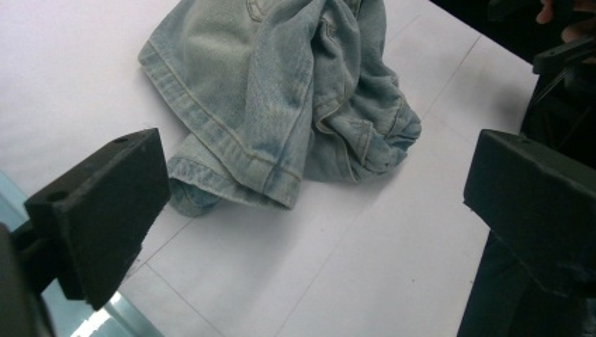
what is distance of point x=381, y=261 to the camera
Around 0.237 m.
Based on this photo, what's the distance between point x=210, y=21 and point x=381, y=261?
Around 0.222 m.
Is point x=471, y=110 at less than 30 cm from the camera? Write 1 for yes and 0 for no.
0
